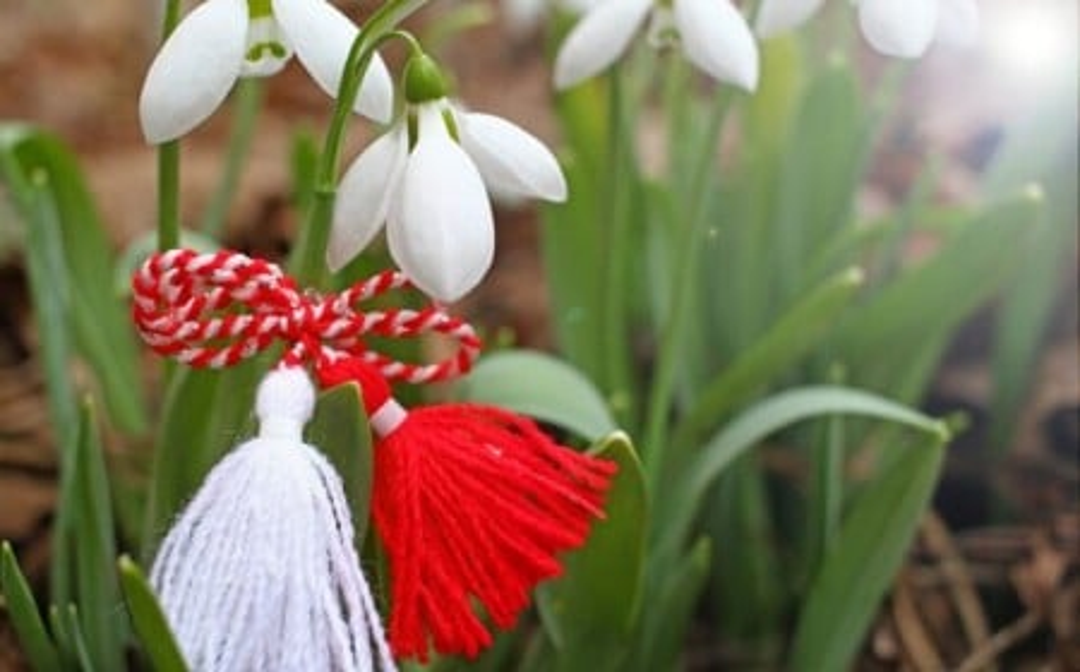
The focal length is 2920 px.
Operator: The snowdrop flower at (438, 188) — how long is it in metres?
Robot: I'd put the snowdrop flower at (438, 188) at 0.027 m.
Operator: What's the actual width across the flower stem at (682, 294) in metres?
Robot: Around 0.003 m across.
Operator: Which is closer to where the photo was taken from, the flower stem at (682, 294) or the snowdrop flower at (438, 188)?
Robot: The snowdrop flower, by the look of it.
Operator: How long is the braided string at (284, 313) in metres?
Robot: I'd say 0.041 m.
Operator: How wide does the hand have to open to take the red tassel at (469, 514) in metres?
Robot: It's about 0.029 m across.
Operator: At what distance from the camera does the braided string at (284, 313) appear in metres?
Robot: Around 0.346 m.
Operator: At what distance from the camera does the tassel head knot at (284, 404) appear in metres?
Robot: It's 0.335 m away.
